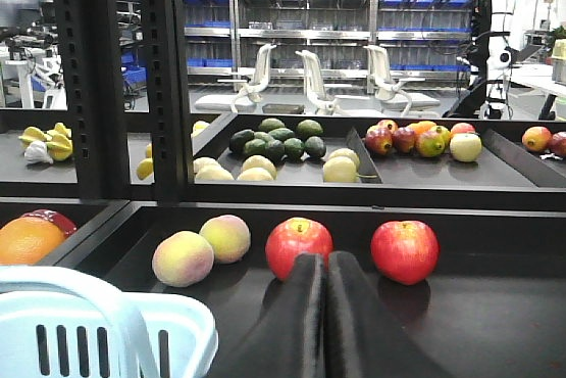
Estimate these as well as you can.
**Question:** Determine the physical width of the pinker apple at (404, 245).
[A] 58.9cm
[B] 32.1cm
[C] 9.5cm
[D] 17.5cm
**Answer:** [C]

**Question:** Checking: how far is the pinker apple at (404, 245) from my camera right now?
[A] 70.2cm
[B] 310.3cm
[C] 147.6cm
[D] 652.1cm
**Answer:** [A]

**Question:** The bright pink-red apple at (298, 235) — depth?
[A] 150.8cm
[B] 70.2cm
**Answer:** [B]

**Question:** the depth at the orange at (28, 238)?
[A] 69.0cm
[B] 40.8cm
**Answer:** [A]

